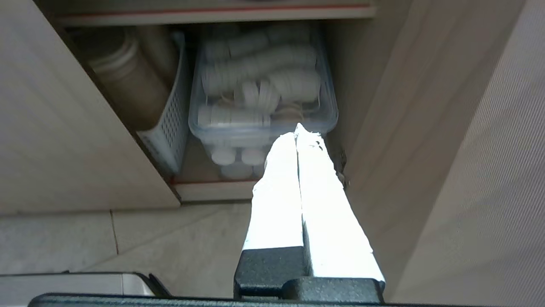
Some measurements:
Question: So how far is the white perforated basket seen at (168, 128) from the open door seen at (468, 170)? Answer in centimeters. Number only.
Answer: 57.9

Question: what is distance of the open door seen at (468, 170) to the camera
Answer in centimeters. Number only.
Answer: 25.9

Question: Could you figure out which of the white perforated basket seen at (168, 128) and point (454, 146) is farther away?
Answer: white perforated basket seen at (168, 128)

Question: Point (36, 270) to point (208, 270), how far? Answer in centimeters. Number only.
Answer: 44.1

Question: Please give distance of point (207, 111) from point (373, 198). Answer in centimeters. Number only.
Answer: 36.9

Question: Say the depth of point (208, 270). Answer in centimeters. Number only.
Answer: 69.0

